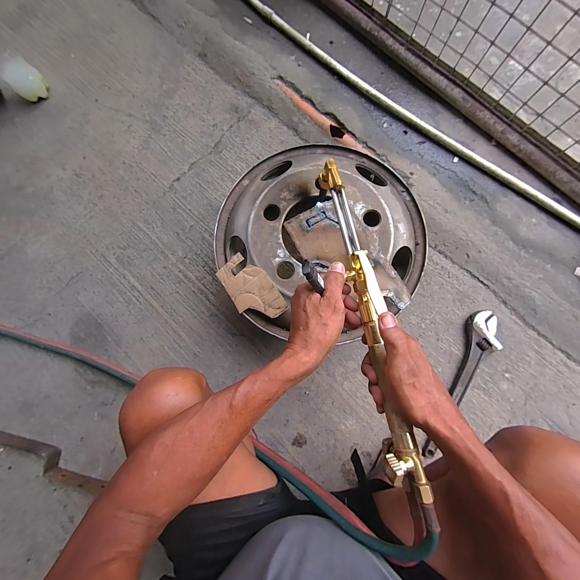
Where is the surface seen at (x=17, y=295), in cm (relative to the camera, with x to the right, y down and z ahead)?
(-79.6, 1.7, 71.5)

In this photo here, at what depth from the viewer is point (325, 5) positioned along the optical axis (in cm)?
79.5

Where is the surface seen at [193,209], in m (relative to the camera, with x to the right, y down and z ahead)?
(-0.285, -0.238, 0.723)

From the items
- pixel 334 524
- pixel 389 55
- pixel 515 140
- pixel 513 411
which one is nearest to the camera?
pixel 334 524

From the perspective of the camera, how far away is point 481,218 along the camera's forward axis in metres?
0.66

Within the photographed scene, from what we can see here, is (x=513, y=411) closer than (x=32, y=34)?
Yes

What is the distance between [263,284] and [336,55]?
83.5 centimetres

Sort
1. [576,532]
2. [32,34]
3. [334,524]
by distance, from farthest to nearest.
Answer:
[32,34] > [334,524] > [576,532]

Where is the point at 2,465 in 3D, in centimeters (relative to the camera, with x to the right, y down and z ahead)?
(-74.0, 45.1, 63.1)

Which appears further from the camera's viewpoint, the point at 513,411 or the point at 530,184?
the point at 530,184

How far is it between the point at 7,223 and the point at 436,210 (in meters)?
1.26

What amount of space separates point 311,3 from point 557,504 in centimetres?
130.7

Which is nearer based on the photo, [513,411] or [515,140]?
[513,411]

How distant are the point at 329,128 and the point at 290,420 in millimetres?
832

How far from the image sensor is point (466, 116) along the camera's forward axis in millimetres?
708

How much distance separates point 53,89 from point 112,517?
49.33 inches

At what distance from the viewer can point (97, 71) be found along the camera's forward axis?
0.83 meters

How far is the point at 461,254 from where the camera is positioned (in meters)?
0.66

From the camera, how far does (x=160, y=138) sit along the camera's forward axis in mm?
773

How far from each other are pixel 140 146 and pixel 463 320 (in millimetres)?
1075

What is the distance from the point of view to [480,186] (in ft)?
2.26

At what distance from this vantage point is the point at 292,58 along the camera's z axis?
772 millimetres

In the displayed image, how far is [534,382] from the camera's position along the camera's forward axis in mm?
613
